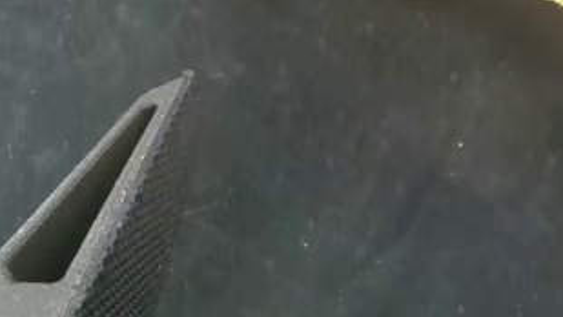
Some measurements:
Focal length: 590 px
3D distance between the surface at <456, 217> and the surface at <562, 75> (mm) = 75
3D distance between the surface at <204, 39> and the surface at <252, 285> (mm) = 108
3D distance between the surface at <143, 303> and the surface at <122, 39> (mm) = 191
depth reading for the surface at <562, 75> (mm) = 233
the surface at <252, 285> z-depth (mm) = 253
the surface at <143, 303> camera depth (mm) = 104
